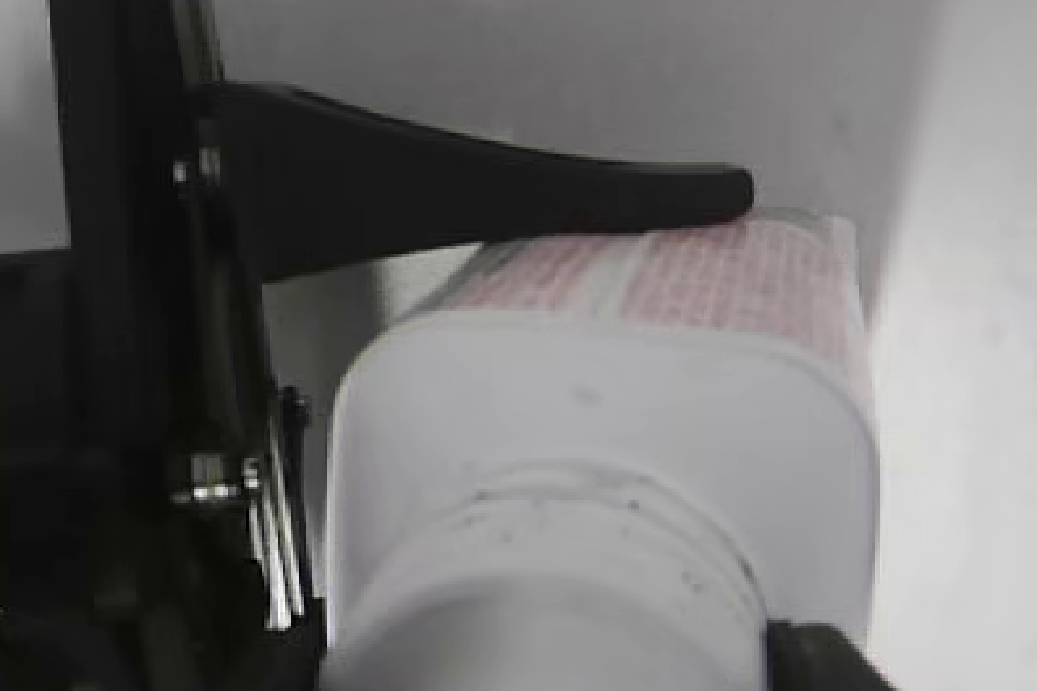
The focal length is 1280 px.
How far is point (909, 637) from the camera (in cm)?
23.5
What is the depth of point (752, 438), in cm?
12.0
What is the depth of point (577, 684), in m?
0.104
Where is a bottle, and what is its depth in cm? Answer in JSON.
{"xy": [603, 467], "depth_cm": 11.9}
